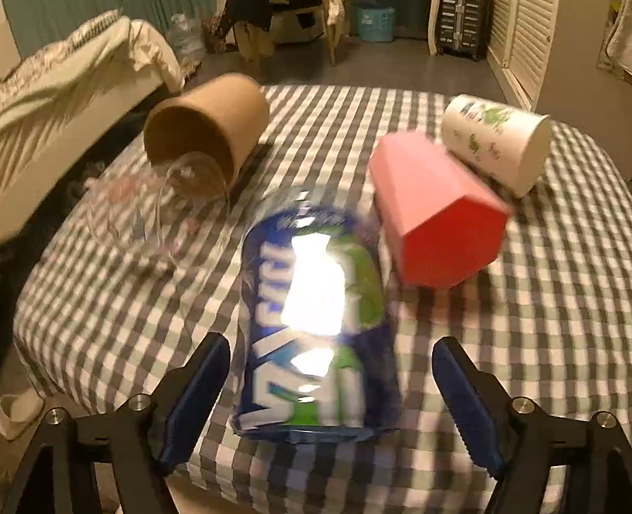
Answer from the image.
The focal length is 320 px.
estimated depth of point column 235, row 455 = 13 cm.
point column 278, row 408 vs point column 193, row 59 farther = Point column 193, row 59.
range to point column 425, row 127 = 29 cm.
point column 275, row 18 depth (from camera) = 185 cm.
